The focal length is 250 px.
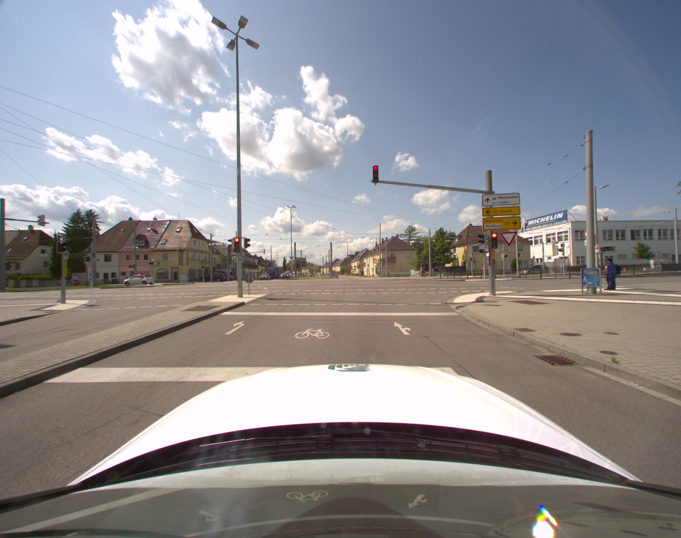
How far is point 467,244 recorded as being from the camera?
4826cm

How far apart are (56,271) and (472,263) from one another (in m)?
73.7

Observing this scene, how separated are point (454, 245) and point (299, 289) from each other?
1456 inches

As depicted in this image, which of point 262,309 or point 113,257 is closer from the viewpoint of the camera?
point 262,309

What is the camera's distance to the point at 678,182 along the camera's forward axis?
9.44 meters

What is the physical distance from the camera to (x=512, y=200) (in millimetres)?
12613

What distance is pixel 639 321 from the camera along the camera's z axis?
611cm

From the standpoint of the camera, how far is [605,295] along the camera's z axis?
11131mm

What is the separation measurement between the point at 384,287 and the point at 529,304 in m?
9.47

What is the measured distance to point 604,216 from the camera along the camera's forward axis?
185 feet

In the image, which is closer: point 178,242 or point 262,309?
point 262,309

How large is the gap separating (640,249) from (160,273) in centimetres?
9128

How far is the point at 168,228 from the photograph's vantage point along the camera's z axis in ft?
170

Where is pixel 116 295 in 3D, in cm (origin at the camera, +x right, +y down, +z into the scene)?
(-1582, 189, 1765)

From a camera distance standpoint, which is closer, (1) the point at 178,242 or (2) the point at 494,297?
(2) the point at 494,297

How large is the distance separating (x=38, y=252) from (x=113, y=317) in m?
66.1

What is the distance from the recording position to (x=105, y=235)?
166ft

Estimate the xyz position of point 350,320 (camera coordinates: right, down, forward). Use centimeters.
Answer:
(15, 157, 768)

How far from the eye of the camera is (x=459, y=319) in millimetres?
7711

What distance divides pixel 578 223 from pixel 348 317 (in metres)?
63.5

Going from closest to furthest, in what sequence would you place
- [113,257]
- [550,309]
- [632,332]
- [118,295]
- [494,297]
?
1. [632,332]
2. [550,309]
3. [494,297]
4. [118,295]
5. [113,257]

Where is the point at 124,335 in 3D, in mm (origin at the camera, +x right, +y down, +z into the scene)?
(-4724, 1427, 5451)

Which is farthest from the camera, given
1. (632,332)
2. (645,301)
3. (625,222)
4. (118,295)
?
(625,222)
